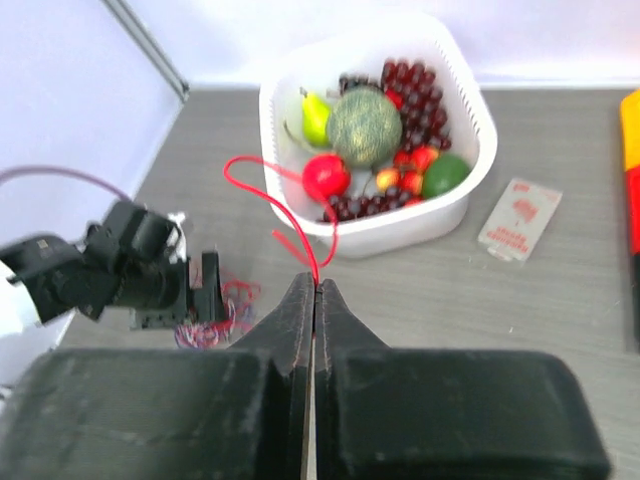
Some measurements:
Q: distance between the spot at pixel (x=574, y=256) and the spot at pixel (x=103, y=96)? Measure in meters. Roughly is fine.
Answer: 0.87
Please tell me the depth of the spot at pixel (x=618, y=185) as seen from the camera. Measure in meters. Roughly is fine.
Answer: 0.53
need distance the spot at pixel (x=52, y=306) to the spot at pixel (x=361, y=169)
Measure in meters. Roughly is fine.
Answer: 0.44
